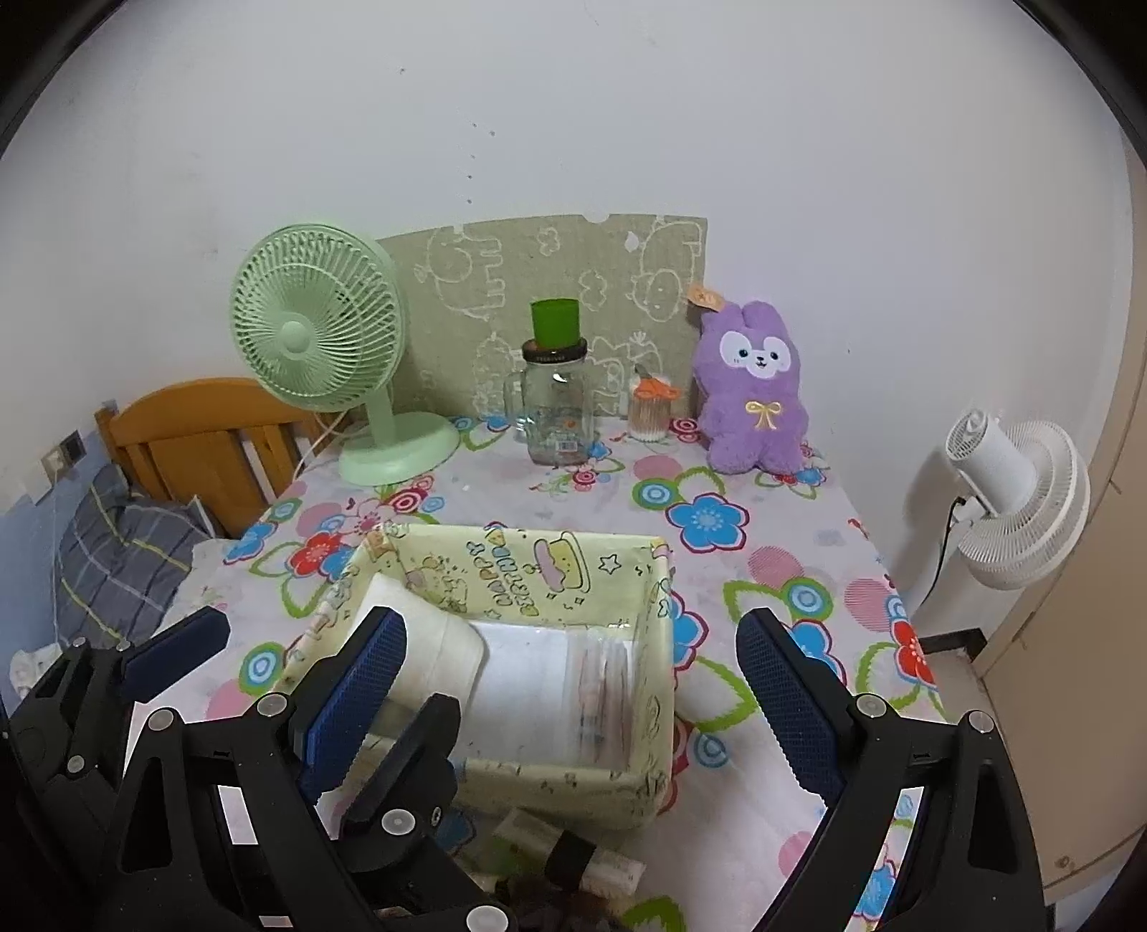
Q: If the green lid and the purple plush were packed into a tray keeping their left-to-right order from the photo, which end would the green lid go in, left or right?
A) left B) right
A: A)
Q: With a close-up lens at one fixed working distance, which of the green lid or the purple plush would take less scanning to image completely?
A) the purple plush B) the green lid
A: B)
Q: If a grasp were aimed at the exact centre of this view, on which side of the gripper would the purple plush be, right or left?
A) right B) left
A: A)
